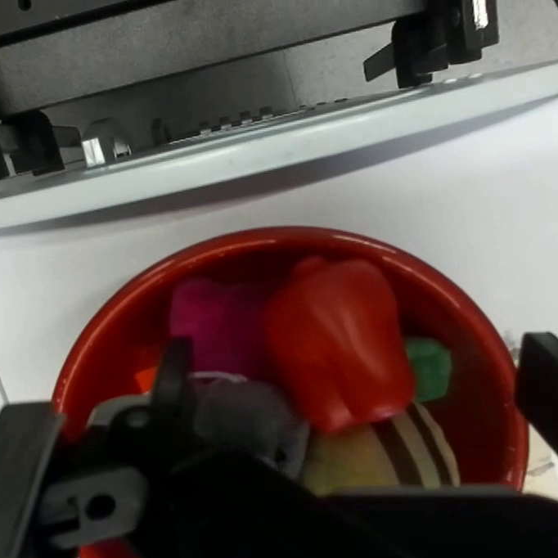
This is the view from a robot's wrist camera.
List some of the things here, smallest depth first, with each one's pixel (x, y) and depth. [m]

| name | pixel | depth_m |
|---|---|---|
| red bell pepper | [335, 342] | 0.167 |
| gray plush toy | [255, 417] | 0.176 |
| green toy | [431, 363] | 0.214 |

